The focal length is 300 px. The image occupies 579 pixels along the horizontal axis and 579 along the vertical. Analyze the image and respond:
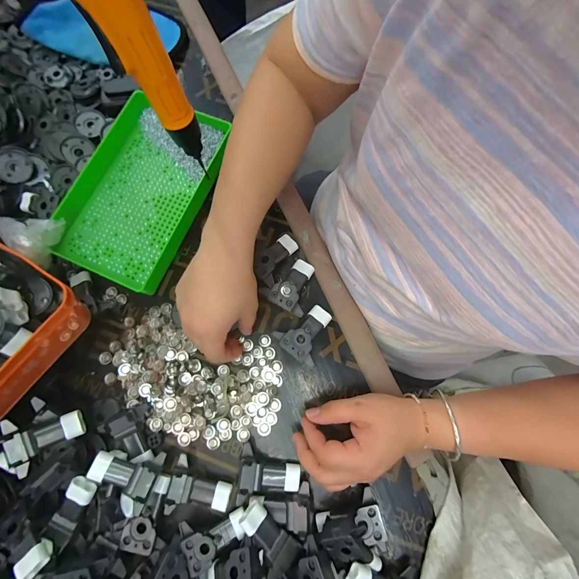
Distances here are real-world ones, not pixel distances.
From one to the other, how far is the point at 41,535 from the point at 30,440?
9.4 cm

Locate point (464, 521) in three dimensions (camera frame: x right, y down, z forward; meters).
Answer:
(0.175, 0.231, 0.299)

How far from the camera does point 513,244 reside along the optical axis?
19.9 cm

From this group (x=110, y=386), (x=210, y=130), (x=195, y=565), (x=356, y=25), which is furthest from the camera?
(x=210, y=130)

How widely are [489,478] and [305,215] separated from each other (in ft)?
1.190

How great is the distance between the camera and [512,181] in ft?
0.629

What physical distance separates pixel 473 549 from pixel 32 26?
845 millimetres

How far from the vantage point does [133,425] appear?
1.066ft

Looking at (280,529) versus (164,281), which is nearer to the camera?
(280,529)

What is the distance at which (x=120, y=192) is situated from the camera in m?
0.396

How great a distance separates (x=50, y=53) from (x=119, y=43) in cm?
40.7

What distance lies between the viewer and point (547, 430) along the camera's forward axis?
10.44 inches

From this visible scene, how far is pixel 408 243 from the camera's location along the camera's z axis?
10.52 inches

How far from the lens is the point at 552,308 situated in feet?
0.657

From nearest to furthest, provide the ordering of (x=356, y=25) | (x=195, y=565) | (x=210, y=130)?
(x=356, y=25) → (x=195, y=565) → (x=210, y=130)

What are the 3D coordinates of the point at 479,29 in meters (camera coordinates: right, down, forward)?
(0.109, -0.150, 0.172)

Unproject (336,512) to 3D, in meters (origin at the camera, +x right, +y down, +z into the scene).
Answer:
(0.049, 0.230, 0.310)

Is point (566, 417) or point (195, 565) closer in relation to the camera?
point (566, 417)

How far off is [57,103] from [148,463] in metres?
0.510

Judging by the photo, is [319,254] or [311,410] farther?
[319,254]

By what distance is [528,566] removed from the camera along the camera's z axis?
25.6 cm

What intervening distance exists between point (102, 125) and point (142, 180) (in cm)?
11.3

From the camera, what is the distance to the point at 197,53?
468 millimetres
